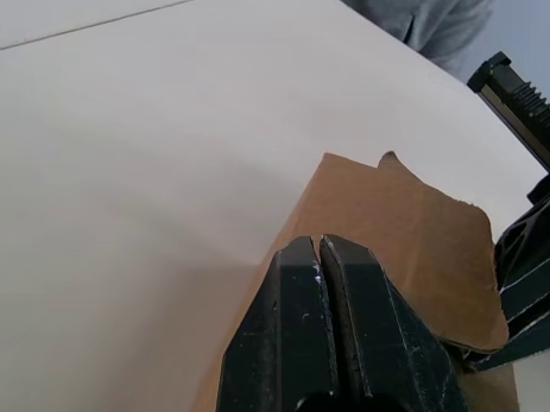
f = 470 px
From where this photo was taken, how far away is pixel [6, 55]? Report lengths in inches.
8.5in

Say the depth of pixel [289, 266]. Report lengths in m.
0.076m

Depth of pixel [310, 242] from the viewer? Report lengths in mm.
90mm

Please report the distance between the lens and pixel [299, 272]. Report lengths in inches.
2.9in

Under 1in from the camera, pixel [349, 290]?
No

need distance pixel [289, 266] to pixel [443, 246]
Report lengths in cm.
6.0cm

